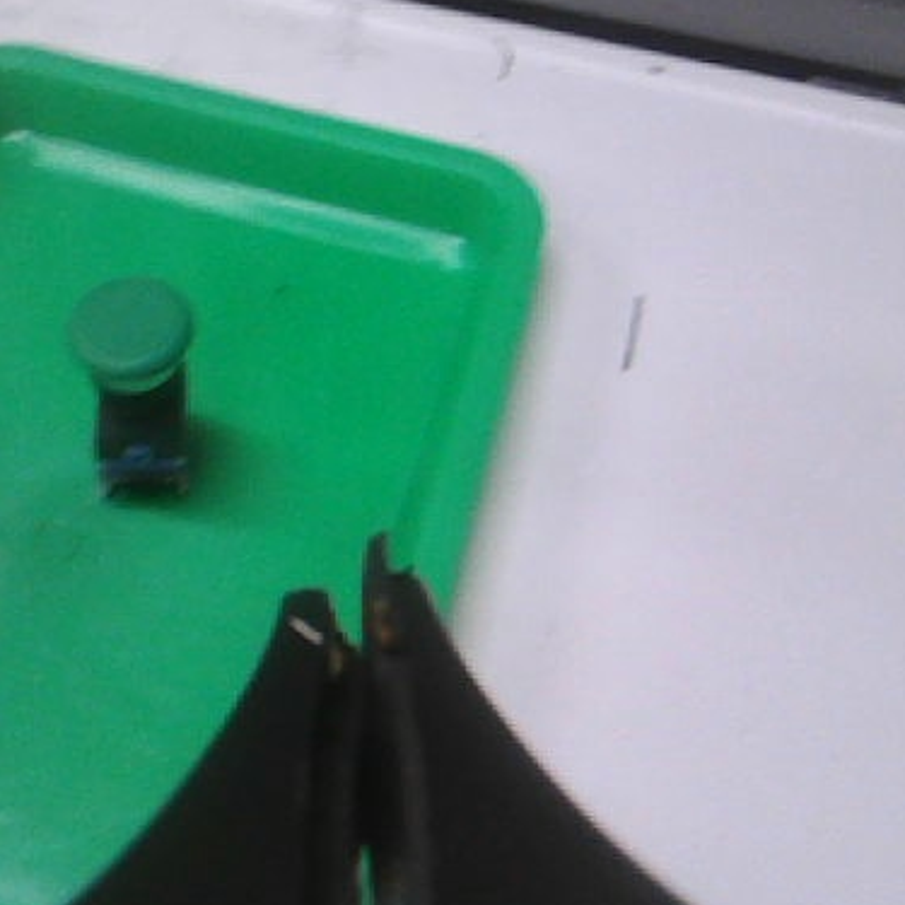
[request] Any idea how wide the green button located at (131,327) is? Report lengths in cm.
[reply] That'd be about 3.5 cm.
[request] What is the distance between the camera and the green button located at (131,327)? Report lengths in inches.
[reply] It's roughly 14.0 in from the lens.
